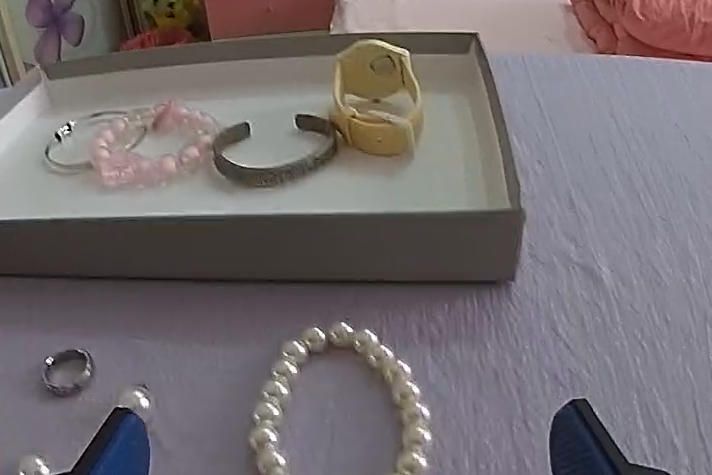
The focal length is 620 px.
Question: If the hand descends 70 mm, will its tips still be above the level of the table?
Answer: no

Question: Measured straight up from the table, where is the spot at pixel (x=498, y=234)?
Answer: 26 mm

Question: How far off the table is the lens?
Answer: 164 mm

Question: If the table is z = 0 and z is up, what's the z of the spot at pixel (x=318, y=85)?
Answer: 0 mm

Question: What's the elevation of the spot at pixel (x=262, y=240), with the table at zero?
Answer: 24 mm

